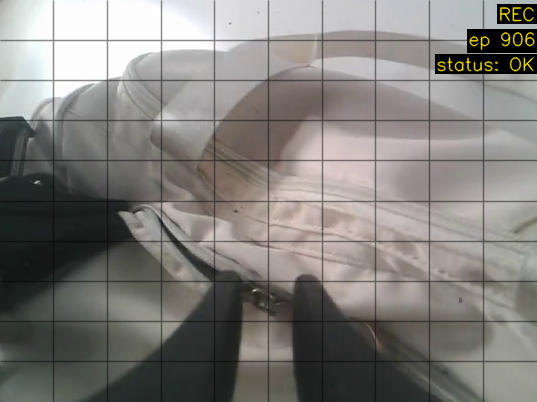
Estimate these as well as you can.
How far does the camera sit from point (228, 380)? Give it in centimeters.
Point (228, 380) sits about 9.6 cm away.
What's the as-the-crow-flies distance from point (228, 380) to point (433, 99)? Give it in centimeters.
Around 24.7 cm, point to point.
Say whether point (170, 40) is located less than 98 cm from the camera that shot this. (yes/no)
Yes
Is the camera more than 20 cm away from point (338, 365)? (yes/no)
No
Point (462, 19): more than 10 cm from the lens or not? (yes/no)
Yes
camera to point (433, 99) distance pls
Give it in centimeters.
About 29.0 cm from the camera.
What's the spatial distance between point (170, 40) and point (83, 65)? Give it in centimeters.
Somewhere around 22.2 cm.
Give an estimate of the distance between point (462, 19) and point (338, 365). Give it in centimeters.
My estimate is 28.7 cm.
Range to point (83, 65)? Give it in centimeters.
The camera is 68.8 cm from point (83, 65).
